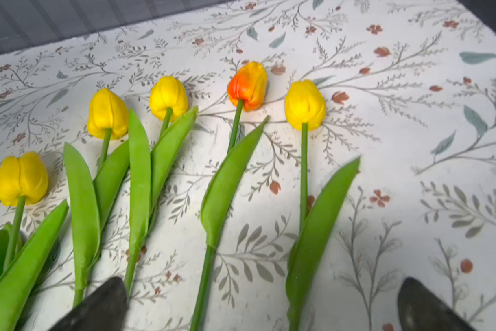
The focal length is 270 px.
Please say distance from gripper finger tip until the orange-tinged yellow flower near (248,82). 164 mm
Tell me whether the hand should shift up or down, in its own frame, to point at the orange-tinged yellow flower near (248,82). up
